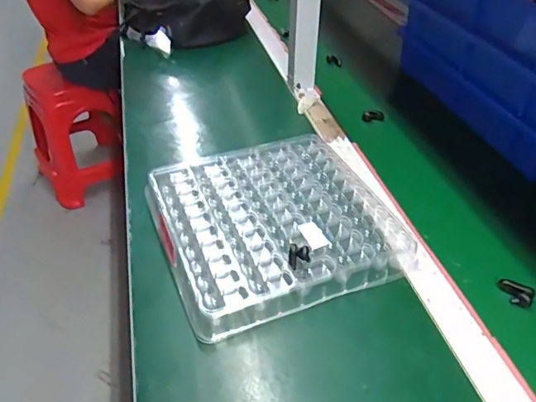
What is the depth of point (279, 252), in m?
0.568
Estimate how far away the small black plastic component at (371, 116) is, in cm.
80.1
